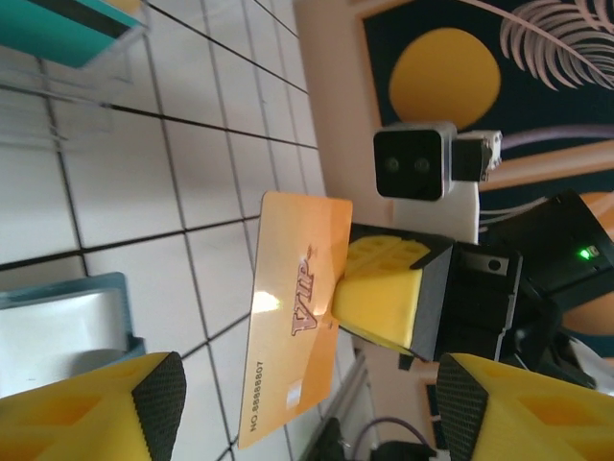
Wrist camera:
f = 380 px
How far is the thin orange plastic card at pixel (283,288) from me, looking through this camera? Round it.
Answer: Approximately 13 centimetres
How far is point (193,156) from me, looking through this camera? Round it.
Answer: Approximately 36 centimetres
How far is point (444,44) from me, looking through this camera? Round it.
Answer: Approximately 65 centimetres
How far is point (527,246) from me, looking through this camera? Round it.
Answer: Approximately 25 centimetres
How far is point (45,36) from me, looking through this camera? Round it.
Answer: Approximately 19 centimetres
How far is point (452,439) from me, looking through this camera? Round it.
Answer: Approximately 9 centimetres
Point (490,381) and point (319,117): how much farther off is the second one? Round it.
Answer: Approximately 66 centimetres
